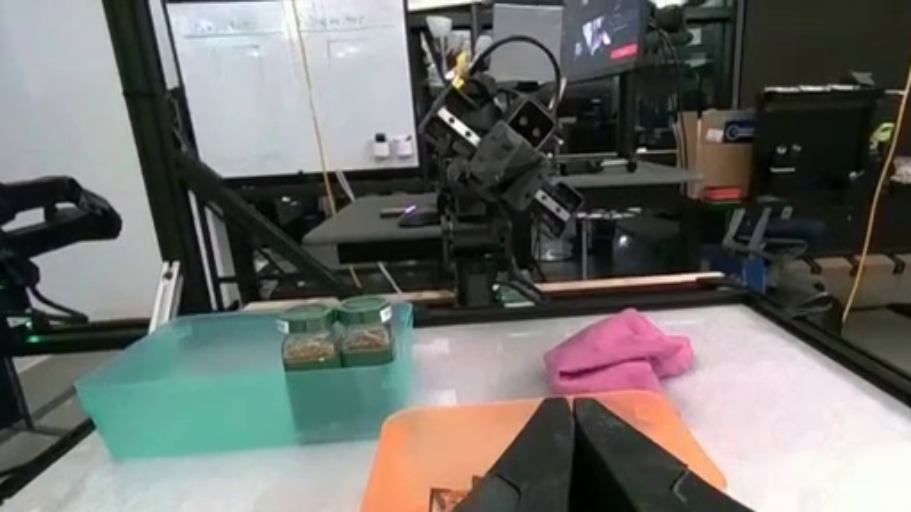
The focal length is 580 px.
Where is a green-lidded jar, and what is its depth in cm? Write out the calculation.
Position in the image: (364, 311)
Endpoints: (366, 297), (366, 364)
Span in the image = 364 - 297 = 67 px
Physical span ≈ 5.8 cm
Distance from the camera = focal length · physical span / span in the image = 580 · 5.8 / 67 = 50.2 cm
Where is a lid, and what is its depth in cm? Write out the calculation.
Position in the image: (309, 318)
Endpoints: (278, 320), (333, 315)
Span in the image = √((333 - 278)² + (320 - 315)²) = 55 px
Physical span ≈ 4.2 cm
Distance from the camera = focal length · physical span / span in the image = 580 · 4.2 / 55 = 44.3 cm
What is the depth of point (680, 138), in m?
2.284
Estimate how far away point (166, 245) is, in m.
0.685
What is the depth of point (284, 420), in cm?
47.0
